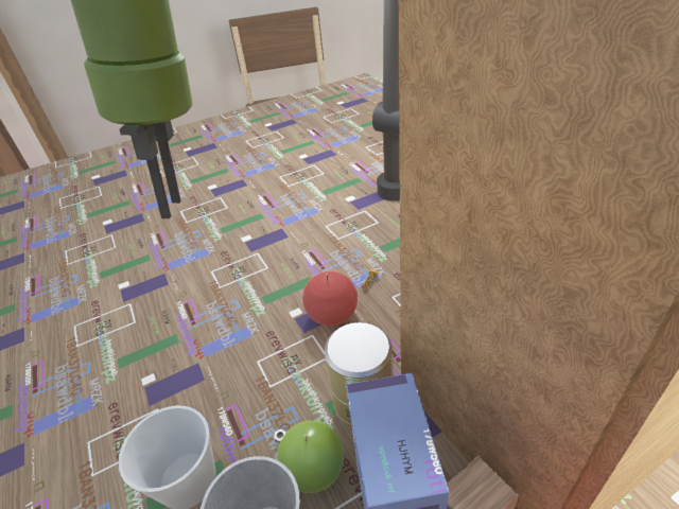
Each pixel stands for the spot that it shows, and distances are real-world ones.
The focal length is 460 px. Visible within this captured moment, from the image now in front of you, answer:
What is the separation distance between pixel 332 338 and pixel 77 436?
346mm

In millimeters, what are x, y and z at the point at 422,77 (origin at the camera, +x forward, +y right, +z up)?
(314, 57, 121)

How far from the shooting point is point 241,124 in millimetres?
1243

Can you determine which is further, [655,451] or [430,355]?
[430,355]

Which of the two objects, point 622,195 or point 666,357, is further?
point 666,357

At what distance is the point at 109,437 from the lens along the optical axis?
56.1cm

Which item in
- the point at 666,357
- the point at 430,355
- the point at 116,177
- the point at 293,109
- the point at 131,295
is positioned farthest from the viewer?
the point at 293,109

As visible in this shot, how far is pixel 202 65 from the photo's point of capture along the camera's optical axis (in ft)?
8.196

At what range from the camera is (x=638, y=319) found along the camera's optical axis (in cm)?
24.1

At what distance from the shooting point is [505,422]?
39.9cm

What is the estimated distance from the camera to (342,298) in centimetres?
62.3

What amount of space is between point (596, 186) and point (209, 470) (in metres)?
0.447

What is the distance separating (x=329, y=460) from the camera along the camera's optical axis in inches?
18.11

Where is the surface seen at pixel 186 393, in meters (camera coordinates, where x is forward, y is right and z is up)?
(0.599, -0.200, -0.182)

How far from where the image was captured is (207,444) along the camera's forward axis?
1.506ft

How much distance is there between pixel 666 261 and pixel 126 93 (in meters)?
0.390

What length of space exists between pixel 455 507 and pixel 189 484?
10.01 inches

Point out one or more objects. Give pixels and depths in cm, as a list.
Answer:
- can (355, 361): 48.1 cm
- box (395, 445): 35.2 cm
- cup (170, 457): 52.1 cm
